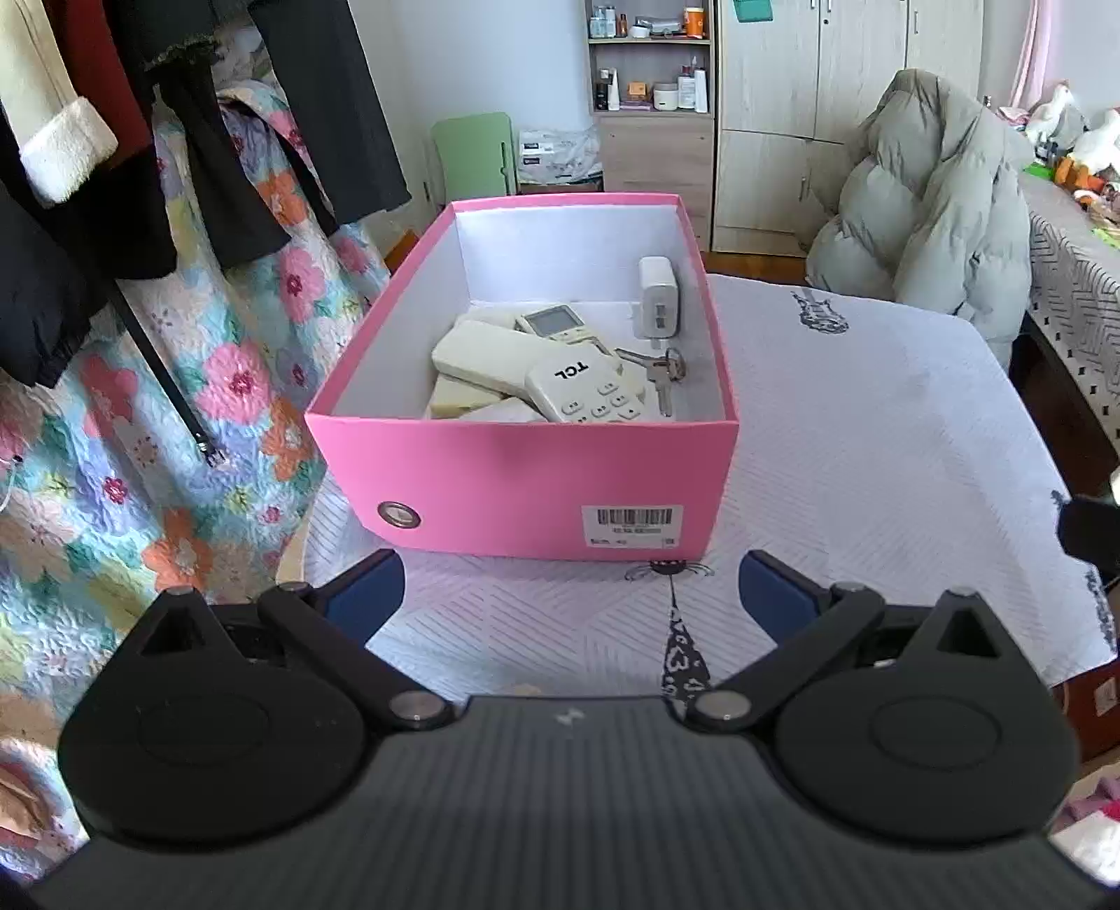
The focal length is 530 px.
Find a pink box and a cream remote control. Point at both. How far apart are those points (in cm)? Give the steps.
Pink box: at (530, 491), depth: about 24.7 cm
Cream remote control: at (573, 386), depth: about 32.8 cm
Difference across the image: about 6.1 cm
Depth difference = 32.8 - 24.7 = 8.1 cm
Straight-line distance = sqrt(difference across the image^2 + depth difference^2) = sqrt(6.1^2 + 8.1^2) = 10.1 cm
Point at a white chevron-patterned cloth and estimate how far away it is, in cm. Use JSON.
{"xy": [892, 463], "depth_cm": 32.0}
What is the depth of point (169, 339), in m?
0.648
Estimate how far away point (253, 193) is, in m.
0.785
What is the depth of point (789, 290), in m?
0.494
